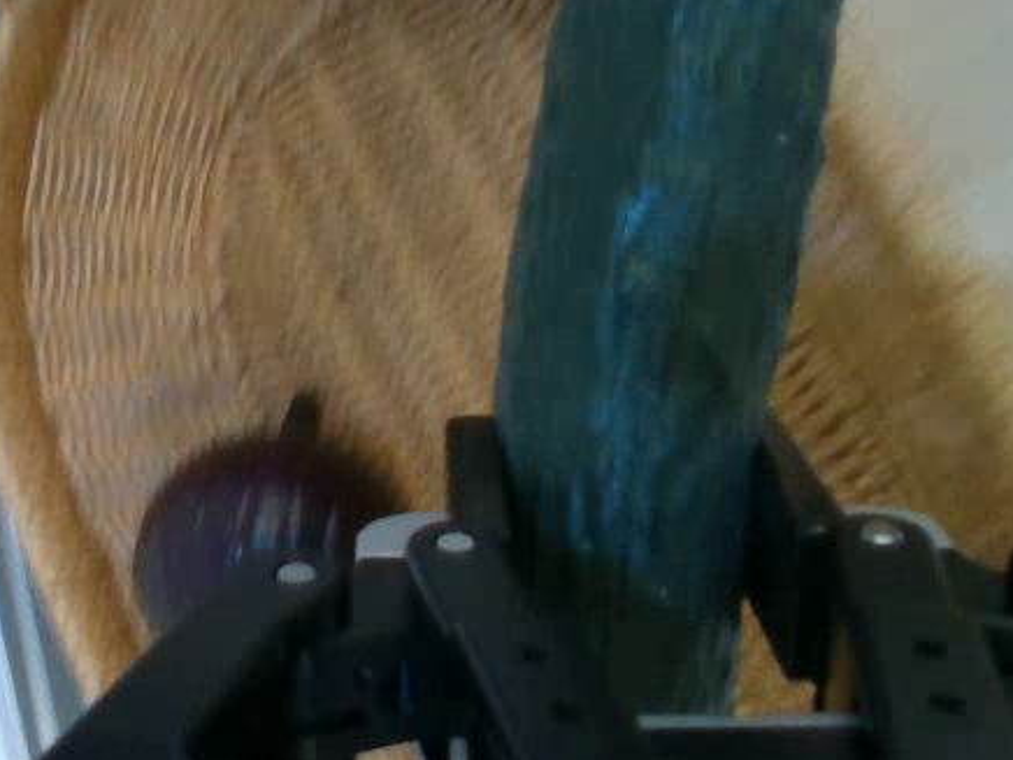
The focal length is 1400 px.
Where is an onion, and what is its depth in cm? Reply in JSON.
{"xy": [256, 496], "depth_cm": 37.3}
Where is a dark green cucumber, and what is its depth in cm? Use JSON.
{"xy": [674, 156], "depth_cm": 15.0}
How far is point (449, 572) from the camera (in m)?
0.13
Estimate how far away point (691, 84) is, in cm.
14.9
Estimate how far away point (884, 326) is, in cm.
34.6
